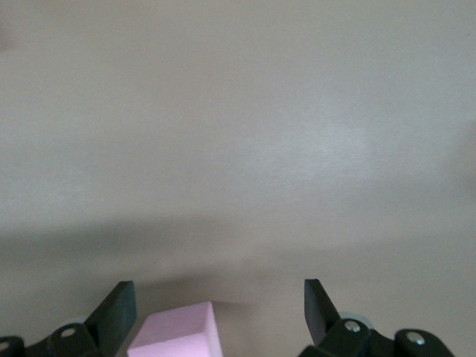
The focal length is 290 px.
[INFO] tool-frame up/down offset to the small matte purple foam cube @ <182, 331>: Down 7cm.
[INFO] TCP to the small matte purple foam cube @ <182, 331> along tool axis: 5cm.
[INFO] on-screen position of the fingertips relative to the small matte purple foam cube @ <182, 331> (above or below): Above.
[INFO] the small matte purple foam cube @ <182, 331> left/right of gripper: Left.
